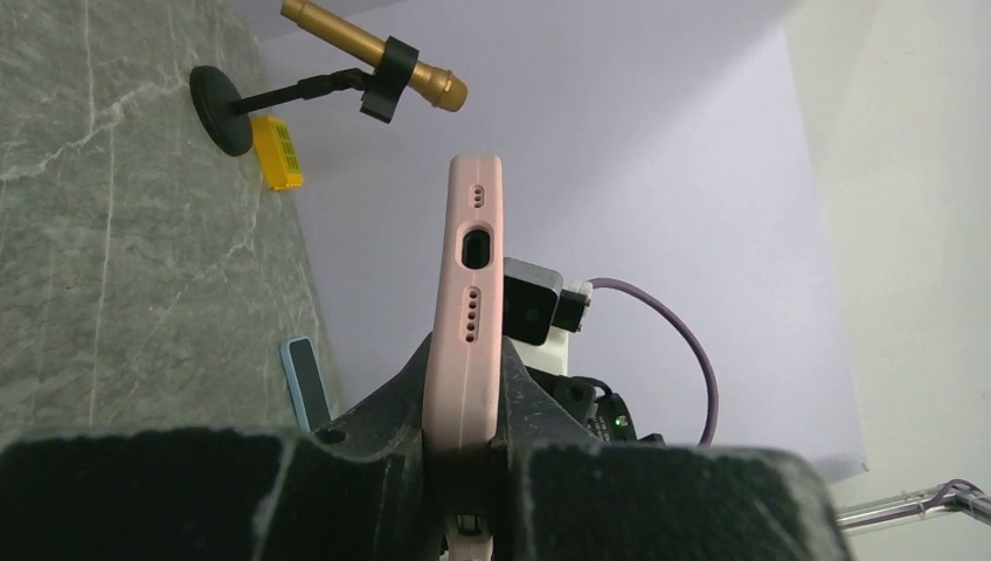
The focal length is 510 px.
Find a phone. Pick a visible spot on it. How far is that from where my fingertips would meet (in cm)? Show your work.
Where the fingertips would meet: pixel (473, 343), depth ≈ 14.9 cm
Phone: pixel (465, 341), depth ≈ 9.4 cm
Forward = object depth − fingertip depth = 9.4 − 14.9 = -5.5 cm
Right of the fingertips ≈ 0.1 cm
Down from the fingertips ≈ -0.7 cm
Straight-line distance = √(forward² + right² + down²) = √((-5.5)² + 0.1² + (-0.7)²) = 5.5 cm
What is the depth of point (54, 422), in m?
0.311
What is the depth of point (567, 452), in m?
0.035
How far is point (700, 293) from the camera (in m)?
0.872
